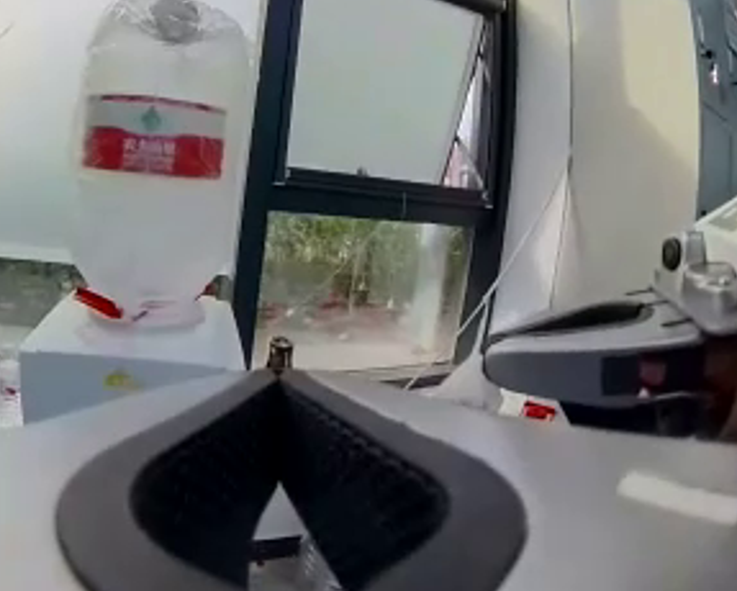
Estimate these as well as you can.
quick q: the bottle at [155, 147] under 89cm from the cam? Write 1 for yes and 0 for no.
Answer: 1
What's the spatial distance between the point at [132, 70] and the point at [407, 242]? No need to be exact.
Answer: 119cm.
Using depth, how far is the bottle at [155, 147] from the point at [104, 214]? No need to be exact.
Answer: 11cm.
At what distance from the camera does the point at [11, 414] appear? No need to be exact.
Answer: 75cm.
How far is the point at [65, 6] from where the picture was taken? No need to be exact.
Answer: 68cm.
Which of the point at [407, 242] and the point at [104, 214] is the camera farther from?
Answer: The point at [407, 242].
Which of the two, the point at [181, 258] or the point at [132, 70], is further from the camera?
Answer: The point at [181, 258].
